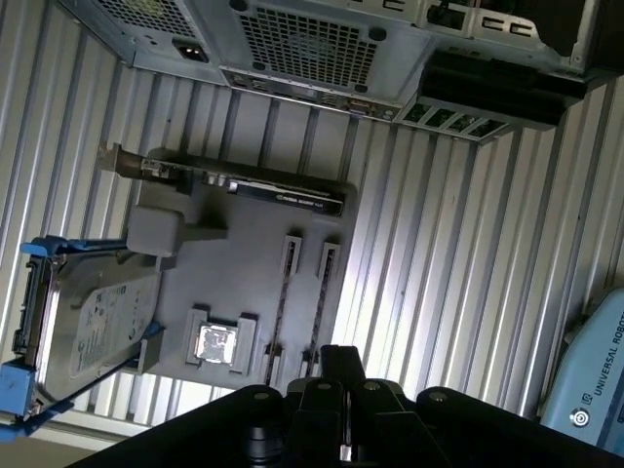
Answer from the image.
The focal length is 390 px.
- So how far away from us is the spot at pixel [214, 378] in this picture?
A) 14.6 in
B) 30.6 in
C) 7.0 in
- A
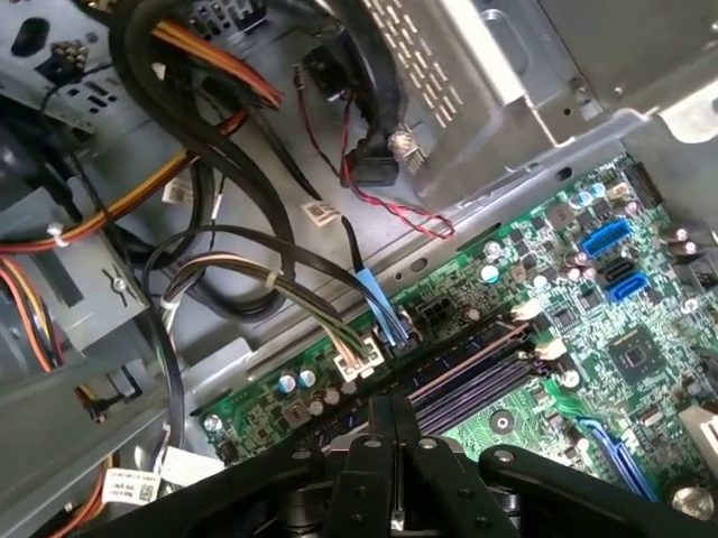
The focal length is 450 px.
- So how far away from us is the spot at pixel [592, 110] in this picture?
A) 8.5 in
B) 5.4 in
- A
